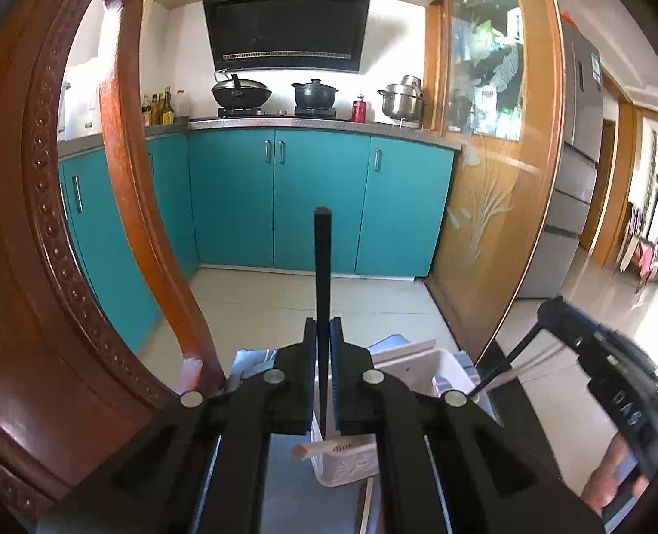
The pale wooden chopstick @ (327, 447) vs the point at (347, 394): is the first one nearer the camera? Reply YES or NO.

NO

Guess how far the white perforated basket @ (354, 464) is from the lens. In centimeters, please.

17.3 cm

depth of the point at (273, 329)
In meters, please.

1.058 m

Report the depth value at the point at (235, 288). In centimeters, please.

125.6 cm

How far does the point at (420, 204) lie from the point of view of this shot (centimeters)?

121.7 cm

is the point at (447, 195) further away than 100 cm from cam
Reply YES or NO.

YES

